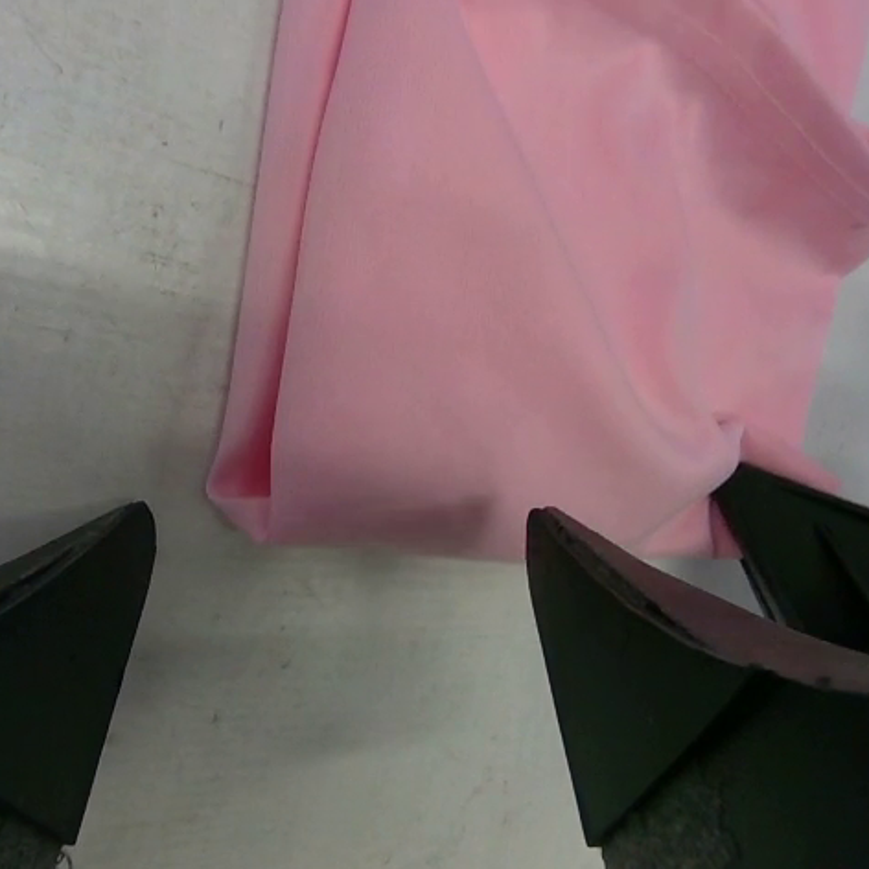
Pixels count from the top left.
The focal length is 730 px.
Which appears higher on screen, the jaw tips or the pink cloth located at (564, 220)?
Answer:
In the camera image, the pink cloth located at (564, 220) appears higher than the jaw tips.
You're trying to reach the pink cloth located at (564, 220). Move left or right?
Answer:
Right, that's it.
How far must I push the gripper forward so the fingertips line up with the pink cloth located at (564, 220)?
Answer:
88 millimeters along the approach axis.
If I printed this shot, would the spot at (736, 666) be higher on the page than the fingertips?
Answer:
No.
